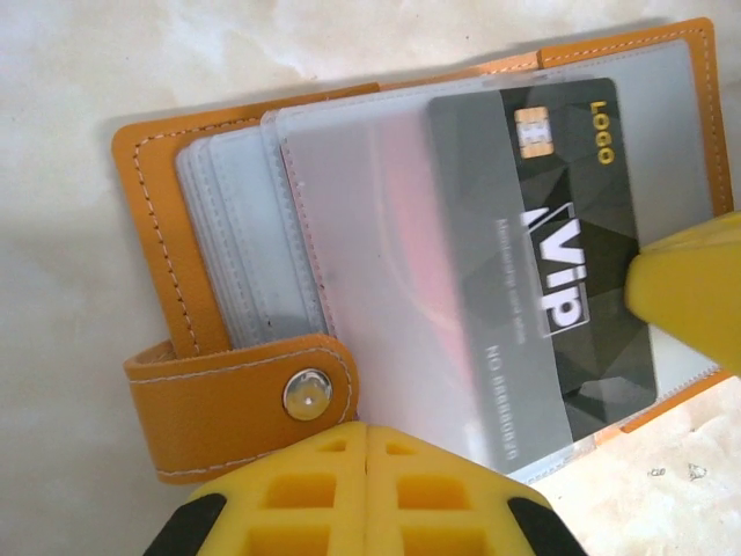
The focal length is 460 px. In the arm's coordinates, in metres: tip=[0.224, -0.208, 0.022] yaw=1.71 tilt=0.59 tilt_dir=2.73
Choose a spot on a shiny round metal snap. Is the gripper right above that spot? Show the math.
Shiny round metal snap: at (307, 394)
Going straight down, the gripper lands at: (349, 433)
Error right in the picture ≈ -0.015 m
Error up in the picture ≈ 0.014 m
Picture right, in the arm's axes = (cos(yaw), sin(yaw)) = (cos(1.71), sin(1.71)) = (-0.139, 0.990)
Picture up, in the arm's axes = (-sin(yaw), cos(yaw)) = (-0.990, -0.139)
Move = error right × picture right + error up × picture up = -0.015 × (-0.139, 0.990) + 0.014 × (-0.990, -0.139) = (-0.012, -0.017) m
Target = tip + move = (0.224, -0.208) + (-0.012, -0.017) = (0.212, -0.225) m
Distance to move = √((-0.012)² + (-0.017)²) = 0.021 m
Lined up (within 0.02 m)? 0.021 ≥ 0.02, so no
